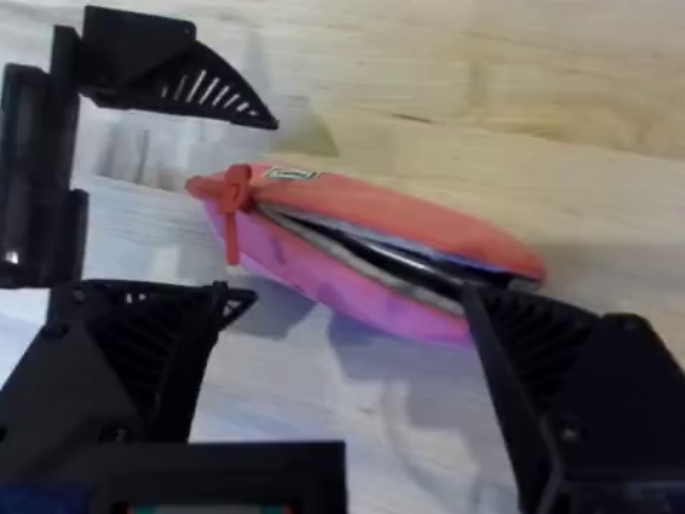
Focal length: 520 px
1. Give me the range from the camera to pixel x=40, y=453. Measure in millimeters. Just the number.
105
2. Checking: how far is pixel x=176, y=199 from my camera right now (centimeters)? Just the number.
42.0
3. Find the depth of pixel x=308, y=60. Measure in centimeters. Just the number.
39.8
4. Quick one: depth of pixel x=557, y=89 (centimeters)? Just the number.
35.2
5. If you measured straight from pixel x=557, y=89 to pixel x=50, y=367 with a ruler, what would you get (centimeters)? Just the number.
34.2
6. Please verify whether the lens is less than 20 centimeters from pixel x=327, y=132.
nope
